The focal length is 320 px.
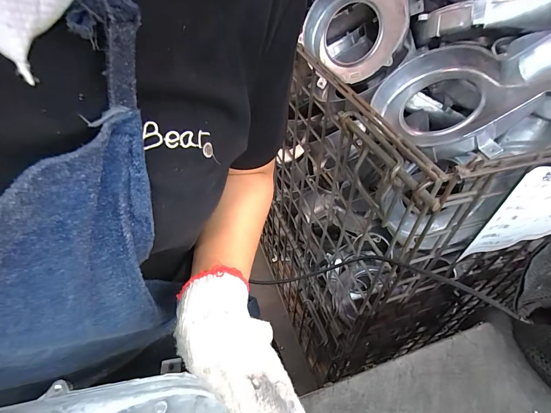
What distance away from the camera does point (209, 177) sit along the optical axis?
0.741ft

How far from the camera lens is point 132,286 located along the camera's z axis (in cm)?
21.0

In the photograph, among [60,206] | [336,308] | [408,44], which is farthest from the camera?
[336,308]

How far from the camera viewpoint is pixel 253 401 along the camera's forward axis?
0.533 feet

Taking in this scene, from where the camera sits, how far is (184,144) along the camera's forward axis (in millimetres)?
207

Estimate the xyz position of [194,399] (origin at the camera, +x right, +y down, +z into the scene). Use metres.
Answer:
(-0.055, 0.134, 0.214)

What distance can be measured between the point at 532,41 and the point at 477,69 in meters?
0.09

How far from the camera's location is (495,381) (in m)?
0.24

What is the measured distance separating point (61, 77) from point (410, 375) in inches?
11.84

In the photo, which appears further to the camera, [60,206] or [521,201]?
[521,201]

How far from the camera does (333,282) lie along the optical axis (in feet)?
2.02

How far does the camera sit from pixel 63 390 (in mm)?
211

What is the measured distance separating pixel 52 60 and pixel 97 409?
21.7 centimetres

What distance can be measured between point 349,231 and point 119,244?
0.39m

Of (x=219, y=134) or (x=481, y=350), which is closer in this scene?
(x=219, y=134)

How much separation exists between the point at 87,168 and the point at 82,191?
0.040 feet

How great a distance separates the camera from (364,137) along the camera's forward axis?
14.46 inches

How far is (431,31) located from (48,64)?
1.443 ft

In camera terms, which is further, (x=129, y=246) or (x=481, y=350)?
(x=481, y=350)

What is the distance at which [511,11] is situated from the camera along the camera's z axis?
36.2 cm

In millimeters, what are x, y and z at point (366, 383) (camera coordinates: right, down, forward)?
(75, 144, 242)

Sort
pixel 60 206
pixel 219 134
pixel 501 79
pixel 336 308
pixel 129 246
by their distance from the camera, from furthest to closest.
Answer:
pixel 336 308, pixel 501 79, pixel 219 134, pixel 129 246, pixel 60 206

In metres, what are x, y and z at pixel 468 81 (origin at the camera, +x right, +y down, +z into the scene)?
(0.233, -0.149, 0.379)
